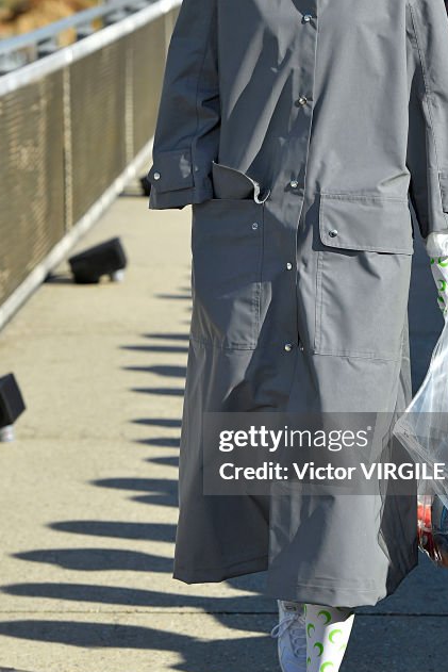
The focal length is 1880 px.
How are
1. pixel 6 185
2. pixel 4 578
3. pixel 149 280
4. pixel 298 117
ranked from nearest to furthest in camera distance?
1. pixel 298 117
2. pixel 4 578
3. pixel 6 185
4. pixel 149 280

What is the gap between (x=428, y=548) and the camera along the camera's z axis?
4023 mm

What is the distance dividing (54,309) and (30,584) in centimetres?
395

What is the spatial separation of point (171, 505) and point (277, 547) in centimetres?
211

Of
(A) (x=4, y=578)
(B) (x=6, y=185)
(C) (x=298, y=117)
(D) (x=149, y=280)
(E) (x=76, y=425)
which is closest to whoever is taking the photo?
(C) (x=298, y=117)

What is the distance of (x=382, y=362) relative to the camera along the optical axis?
12.6 feet

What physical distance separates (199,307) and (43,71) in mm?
5369

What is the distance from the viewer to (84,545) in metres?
5.50

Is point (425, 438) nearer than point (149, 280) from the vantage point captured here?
Yes

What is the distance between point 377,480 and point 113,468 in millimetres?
2541

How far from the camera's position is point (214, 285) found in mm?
3831

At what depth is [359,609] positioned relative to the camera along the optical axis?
4.96 meters

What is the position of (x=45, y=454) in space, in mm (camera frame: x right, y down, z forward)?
(-611, 403, 6468)

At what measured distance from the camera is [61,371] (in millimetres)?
7755

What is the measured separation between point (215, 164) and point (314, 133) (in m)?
0.22

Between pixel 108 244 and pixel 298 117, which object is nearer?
pixel 298 117

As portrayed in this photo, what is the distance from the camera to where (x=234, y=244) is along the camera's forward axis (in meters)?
3.81

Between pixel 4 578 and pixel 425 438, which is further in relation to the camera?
pixel 4 578

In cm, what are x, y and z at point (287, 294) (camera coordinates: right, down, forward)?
(13, -8, 377)

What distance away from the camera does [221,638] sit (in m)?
4.75

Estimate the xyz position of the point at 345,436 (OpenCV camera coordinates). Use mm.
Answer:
(244, 201, 3785)

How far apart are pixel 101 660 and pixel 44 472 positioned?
1696 millimetres

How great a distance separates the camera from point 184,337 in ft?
27.5
